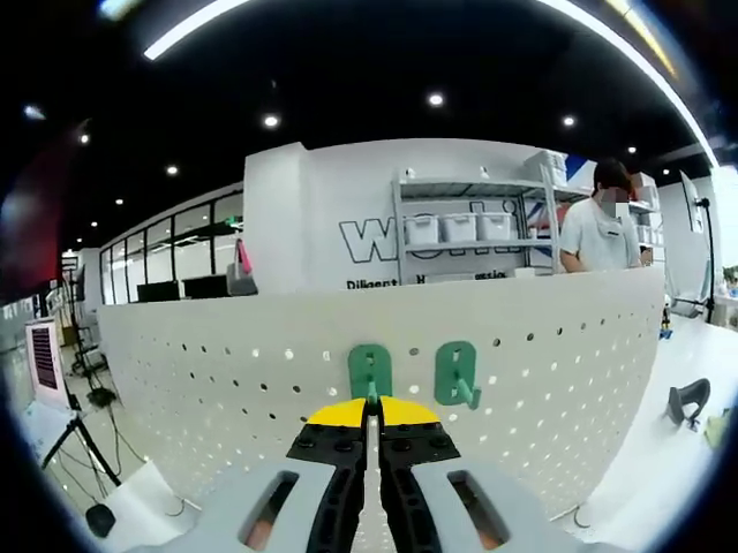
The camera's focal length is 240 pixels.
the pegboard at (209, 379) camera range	15 cm
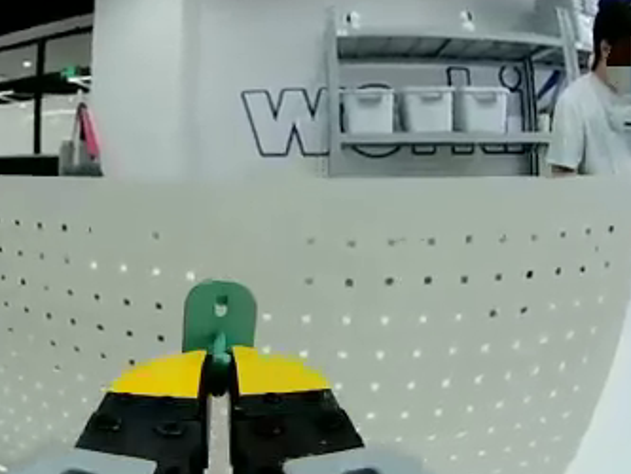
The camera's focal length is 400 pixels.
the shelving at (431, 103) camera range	201 cm
